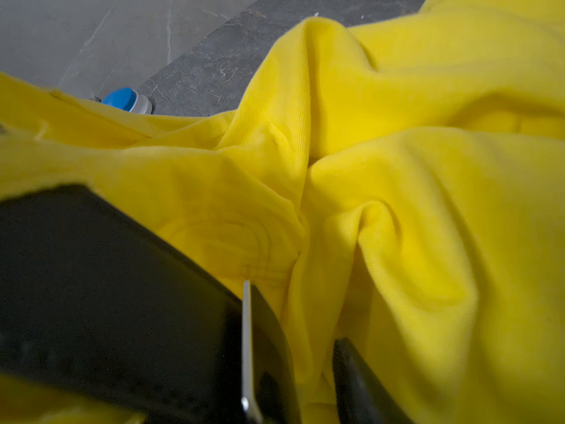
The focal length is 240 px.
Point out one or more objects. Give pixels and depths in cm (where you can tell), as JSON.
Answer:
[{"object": "trousers", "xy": [430, 183], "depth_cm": 10.7}, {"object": "belt", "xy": [64, 275]}]

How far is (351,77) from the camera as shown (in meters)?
0.14

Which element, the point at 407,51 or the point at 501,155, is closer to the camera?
the point at 501,155

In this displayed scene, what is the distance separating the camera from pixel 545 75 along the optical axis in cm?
11.0

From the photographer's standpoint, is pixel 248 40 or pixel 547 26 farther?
pixel 248 40

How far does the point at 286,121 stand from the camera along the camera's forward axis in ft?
0.49

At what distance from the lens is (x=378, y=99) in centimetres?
13.9

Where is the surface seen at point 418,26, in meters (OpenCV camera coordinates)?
(0.083, -0.105, 0.144)

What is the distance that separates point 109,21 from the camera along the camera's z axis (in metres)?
0.41

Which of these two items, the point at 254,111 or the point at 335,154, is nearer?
the point at 335,154

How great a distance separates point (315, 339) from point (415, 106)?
12.8cm

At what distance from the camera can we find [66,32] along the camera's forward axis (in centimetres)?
39.9

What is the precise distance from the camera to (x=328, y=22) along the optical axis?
0.496 ft

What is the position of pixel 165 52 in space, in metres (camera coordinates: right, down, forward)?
(-0.234, -0.298, 0.473)

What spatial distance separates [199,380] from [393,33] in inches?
7.56

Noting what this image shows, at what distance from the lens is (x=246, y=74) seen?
0.32 m

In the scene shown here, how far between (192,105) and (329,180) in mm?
284

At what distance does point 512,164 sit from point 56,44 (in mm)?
625
